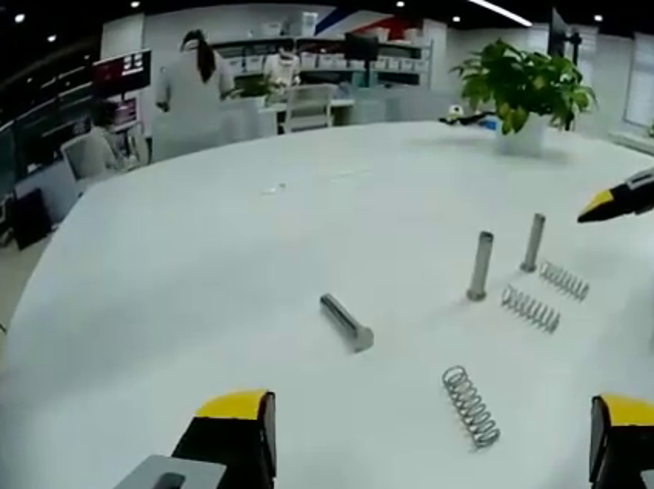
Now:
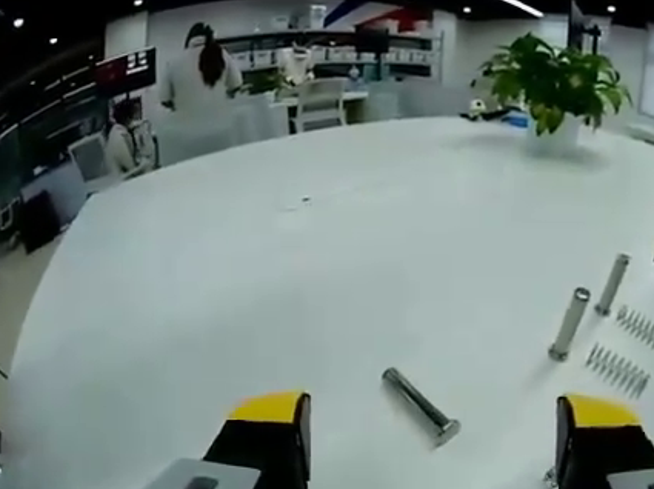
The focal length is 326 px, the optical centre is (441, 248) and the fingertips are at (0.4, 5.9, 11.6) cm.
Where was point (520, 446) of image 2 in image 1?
[428, 357]
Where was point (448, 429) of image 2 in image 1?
[361, 334]
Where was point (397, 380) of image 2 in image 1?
[331, 303]
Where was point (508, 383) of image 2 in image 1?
[426, 312]
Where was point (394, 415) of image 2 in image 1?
[325, 328]
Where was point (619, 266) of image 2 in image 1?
[537, 224]
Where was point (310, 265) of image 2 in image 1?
[279, 232]
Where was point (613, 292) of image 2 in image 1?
[535, 250]
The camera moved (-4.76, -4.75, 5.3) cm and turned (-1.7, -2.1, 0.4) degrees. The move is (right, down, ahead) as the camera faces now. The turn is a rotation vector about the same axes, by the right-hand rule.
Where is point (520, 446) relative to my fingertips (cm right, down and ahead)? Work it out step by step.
In image 1: (428, 357)
Lens distortion: too large to triangulate
Depth ≈ 16.1 cm
Right of the camera ≈ 4.7 cm
Down from the camera ≈ 11.6 cm
Offset = (right, down, depth) − fingertips = (4.7, 11.6, 16.1) − (0.4, 5.9, 11.6) = (4.3, 5.7, 4.5) cm
Between the fingers? no
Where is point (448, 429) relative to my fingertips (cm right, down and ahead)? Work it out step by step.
In image 1: (361, 334)
Lens distortion: too large to triangulate
Depth ≈ 16.4 cm
Right of the camera ≈ 0.4 cm
Down from the camera ≈ 10.3 cm
Offset = (right, down, depth) − fingertips = (0.4, 10.3, 16.4) − (0.4, 5.9, 11.6) = (0.0, 4.4, 4.8) cm
Between the fingers? no
